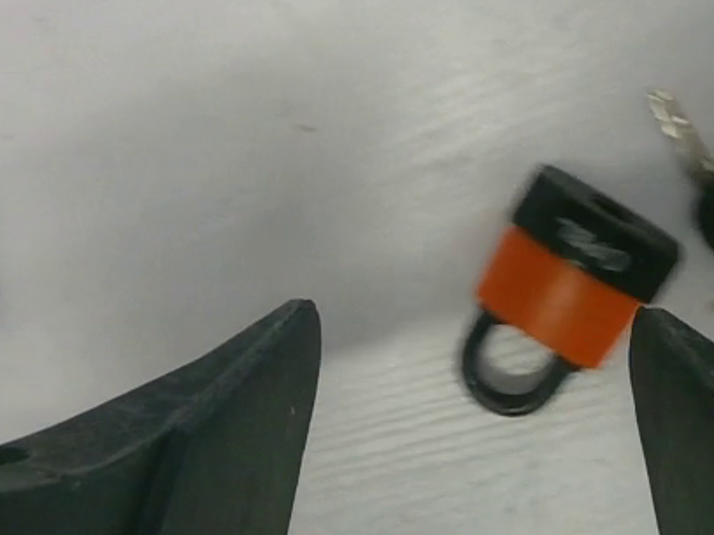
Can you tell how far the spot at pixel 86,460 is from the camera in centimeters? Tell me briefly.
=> Close to 7.9 cm.
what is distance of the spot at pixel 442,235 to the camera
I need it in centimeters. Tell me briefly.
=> Maybe 22.9 cm.
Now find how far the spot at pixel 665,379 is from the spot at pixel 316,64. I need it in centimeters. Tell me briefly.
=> roughly 15.1 cm
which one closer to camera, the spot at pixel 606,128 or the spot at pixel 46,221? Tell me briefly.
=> Pretty sure it's the spot at pixel 606,128.
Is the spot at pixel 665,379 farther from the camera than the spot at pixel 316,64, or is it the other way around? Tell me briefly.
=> The spot at pixel 316,64, it's more distant.
